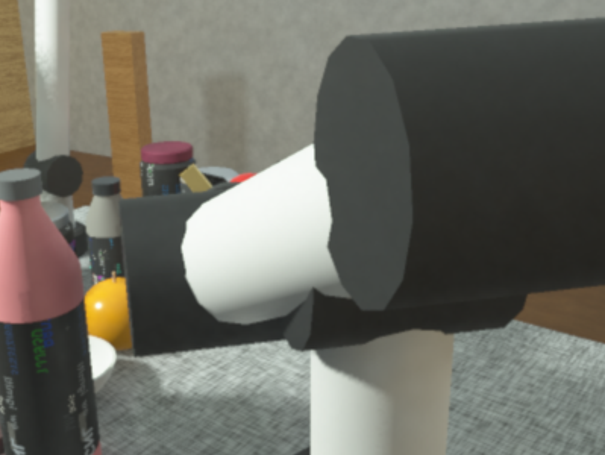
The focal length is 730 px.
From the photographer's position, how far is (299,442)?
554 mm

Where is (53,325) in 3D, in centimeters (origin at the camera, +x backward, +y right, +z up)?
(-45.3, -16.1, -6.4)

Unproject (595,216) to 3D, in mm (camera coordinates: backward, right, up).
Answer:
(-242, 88, 3)

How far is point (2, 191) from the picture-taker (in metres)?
0.435

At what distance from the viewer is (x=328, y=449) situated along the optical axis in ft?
1.344

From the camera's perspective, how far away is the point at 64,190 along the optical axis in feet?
2.814

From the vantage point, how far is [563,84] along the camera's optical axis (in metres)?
0.239

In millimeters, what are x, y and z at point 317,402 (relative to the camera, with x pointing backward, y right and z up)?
(-410, 7, -97)

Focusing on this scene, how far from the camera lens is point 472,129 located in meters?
0.227

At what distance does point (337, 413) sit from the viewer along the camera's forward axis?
0.396m

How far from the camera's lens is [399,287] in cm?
24.0

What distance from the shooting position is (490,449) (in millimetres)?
556
